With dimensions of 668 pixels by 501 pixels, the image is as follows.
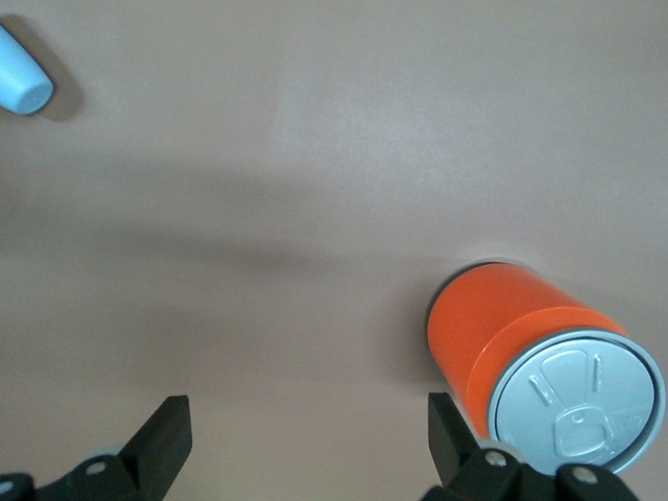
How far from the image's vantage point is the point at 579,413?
37.1 centimetres

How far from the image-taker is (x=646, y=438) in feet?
1.249

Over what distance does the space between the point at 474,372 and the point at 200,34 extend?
0.484m

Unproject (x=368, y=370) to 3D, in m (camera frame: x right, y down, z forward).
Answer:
(0.047, 0.170, 0.582)

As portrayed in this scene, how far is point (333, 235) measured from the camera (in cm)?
53.4

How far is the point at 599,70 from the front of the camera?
489mm

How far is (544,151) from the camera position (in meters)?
0.511

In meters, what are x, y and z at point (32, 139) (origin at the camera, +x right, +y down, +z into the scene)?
(-0.378, -0.140, 0.497)

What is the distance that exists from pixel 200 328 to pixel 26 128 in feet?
1.083

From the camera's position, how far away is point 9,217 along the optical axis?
520 millimetres

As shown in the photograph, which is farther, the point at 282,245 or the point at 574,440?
the point at 282,245

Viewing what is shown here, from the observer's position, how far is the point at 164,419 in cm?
13.2

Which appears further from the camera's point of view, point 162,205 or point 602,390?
point 162,205

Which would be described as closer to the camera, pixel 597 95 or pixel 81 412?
pixel 597 95

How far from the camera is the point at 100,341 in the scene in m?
0.565

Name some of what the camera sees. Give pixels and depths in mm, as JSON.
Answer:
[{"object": "orange can", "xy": [543, 366], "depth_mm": 361}]

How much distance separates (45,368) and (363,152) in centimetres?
54.3

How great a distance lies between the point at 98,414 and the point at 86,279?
0.211 metres
